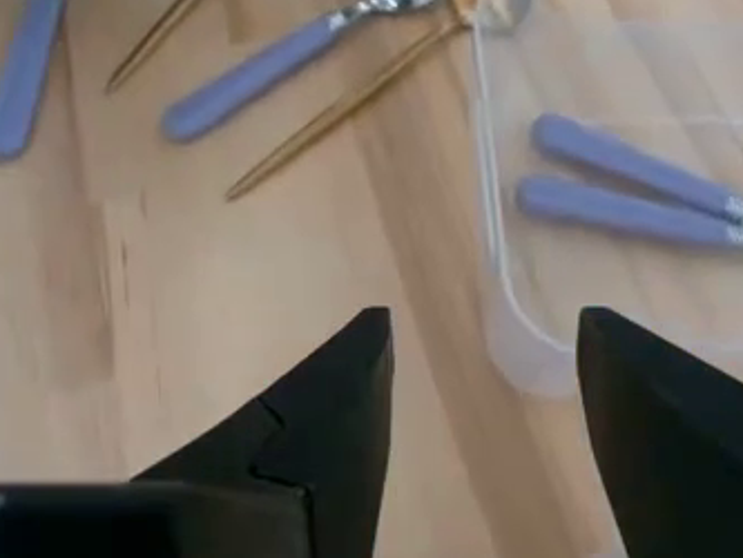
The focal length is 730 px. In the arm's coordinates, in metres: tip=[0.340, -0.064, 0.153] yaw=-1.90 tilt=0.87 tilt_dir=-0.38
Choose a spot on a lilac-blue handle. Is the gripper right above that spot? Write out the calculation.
Lilac-blue handle: pixel (554, 197)
Where the gripper would land: (431, 489)
Error right in the picture ≈ 0.049 m
Error up in the picture ≈ 0.112 m
Picture right, in the arm's axes = (cos(yaw), sin(yaw)) = (cos(-1.90), sin(-1.90)) = (-0.323, -0.946)
Picture up, in the arm's axes = (-sin(yaw), cos(yaw)) = (0.946, -0.323)
Move = error right · picture right + error up · picture up = 0.049 · (-0.323, -0.946) + 0.112 · (0.946, -0.323) = (0.090, -0.083) m
Target = tip + move = (0.340, -0.064) + (0.090, -0.083) = (0.430, -0.147) m
Distance to move = √(0.090² + (-0.083)²) = 0.122 m
Lined up (within 0.02 m)? 0.122 ≥ 0.02, so no
